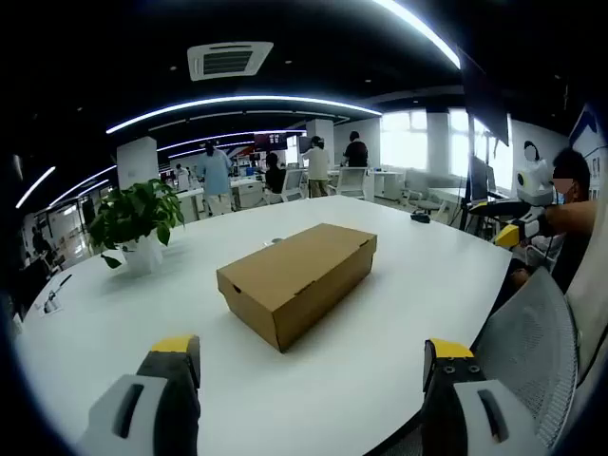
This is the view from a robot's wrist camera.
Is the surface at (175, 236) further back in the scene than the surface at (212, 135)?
nope

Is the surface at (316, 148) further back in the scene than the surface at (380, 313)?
yep

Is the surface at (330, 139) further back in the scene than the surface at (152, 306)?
yep

